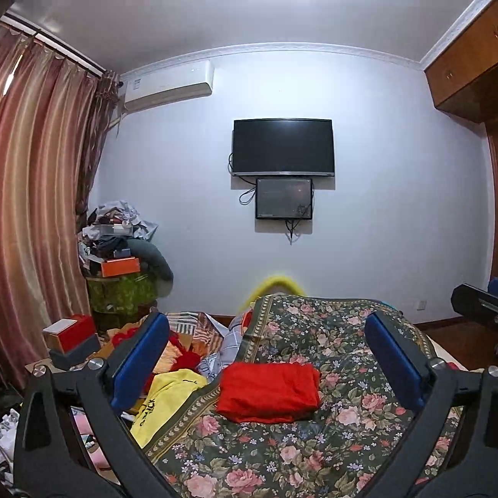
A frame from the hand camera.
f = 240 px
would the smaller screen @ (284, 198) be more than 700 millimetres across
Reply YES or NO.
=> NO
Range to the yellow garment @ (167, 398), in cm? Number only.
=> 44.2
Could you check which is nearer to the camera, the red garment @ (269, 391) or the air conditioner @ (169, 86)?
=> red garment
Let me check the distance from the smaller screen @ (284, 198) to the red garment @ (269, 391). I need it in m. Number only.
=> 1.277
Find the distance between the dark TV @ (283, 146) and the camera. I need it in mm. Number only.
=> 1535
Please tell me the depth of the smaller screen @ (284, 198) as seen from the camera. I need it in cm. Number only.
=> 157.0
